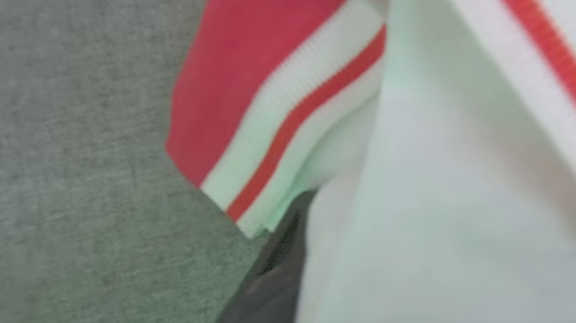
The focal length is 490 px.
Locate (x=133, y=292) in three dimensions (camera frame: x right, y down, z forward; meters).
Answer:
(-0.040, 0.035, 0.151)

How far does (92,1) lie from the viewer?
16.9 centimetres

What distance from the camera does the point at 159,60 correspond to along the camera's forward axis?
16.1cm

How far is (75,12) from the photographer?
0.169m

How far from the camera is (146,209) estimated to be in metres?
0.154

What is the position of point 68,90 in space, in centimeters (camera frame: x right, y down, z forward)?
(-6.3, -2.1, 16.4)

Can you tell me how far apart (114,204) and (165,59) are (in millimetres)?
44

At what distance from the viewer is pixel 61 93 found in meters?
0.165

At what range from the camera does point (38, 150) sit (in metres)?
0.162

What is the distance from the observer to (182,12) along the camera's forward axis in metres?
0.163

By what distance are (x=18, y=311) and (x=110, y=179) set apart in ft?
0.137

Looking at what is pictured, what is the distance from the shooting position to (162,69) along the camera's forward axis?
0.160m

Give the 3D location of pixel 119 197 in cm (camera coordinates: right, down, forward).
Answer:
(-4.6, 1.0, 15.5)

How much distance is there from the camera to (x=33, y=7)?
0.566 ft
